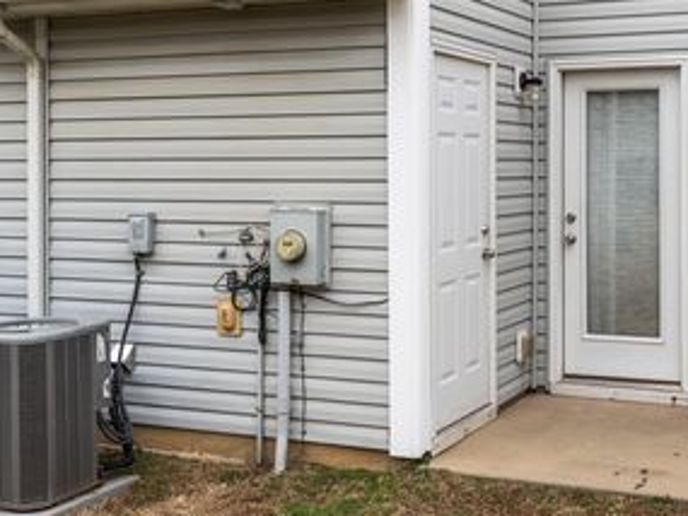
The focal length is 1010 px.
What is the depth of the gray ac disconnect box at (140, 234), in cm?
541.0
